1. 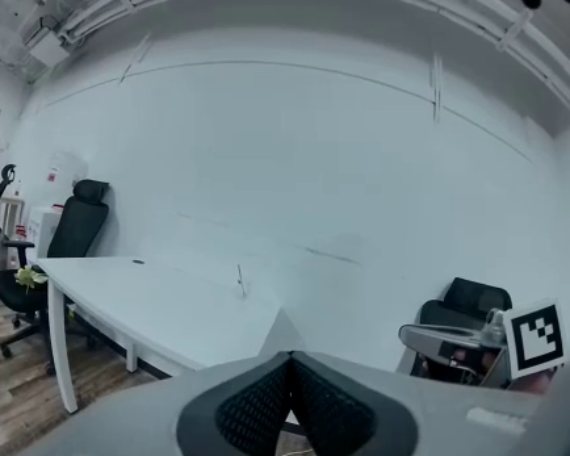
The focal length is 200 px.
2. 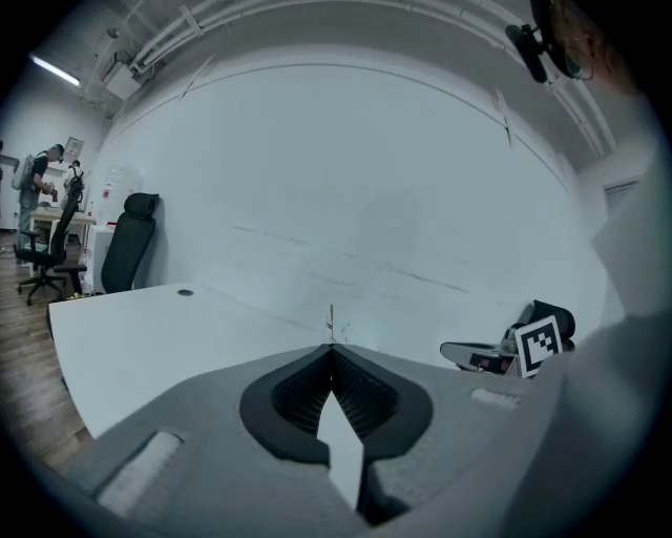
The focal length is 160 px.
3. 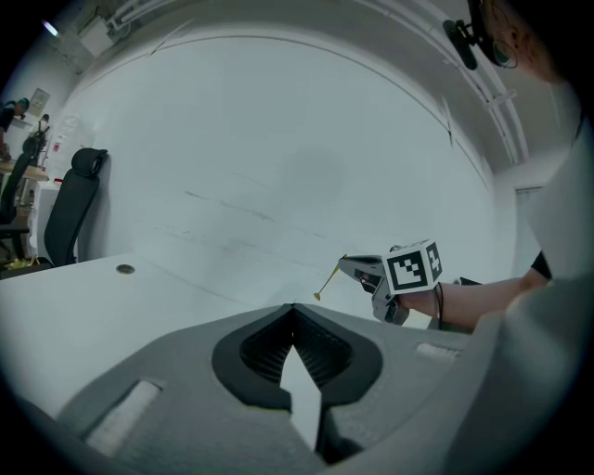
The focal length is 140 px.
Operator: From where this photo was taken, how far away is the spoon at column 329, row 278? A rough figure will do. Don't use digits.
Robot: Forty-nine centimetres
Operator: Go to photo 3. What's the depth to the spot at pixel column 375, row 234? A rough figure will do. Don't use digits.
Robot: Fifty-one centimetres
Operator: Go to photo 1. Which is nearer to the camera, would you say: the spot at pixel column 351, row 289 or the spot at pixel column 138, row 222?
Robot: The spot at pixel column 351, row 289
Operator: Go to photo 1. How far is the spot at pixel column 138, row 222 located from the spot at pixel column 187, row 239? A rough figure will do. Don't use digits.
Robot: Forty centimetres
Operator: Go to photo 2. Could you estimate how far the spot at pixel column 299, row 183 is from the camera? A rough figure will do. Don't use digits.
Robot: Fifty-eight centimetres
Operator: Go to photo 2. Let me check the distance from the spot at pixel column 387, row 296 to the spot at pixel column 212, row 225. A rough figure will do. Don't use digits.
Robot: Eighty-two centimetres
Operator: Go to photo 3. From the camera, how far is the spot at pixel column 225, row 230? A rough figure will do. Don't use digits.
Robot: Forty-four centimetres
